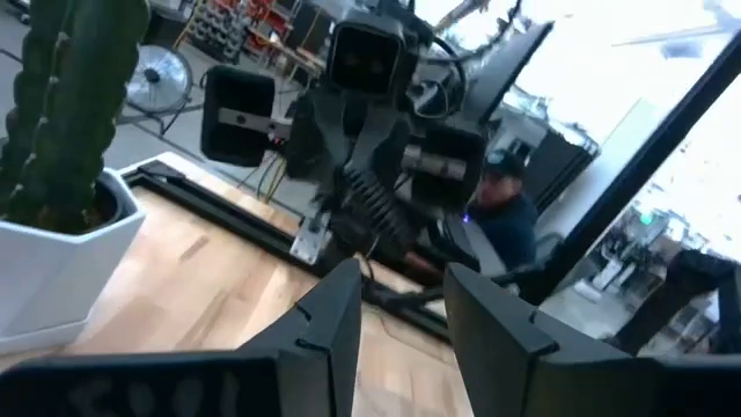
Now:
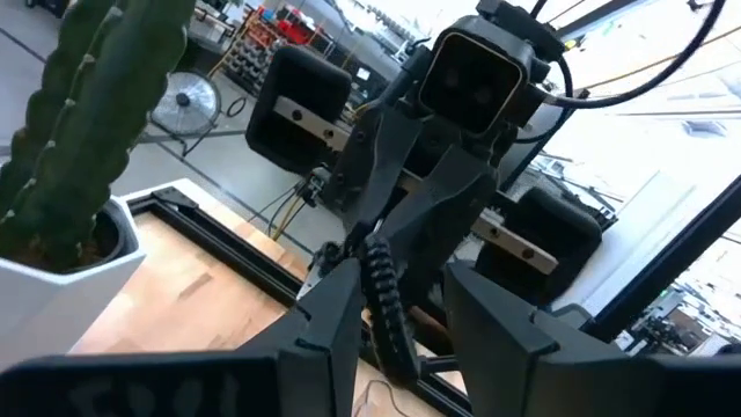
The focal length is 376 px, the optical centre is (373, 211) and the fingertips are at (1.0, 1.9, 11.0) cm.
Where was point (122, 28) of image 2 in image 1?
[88, 6]
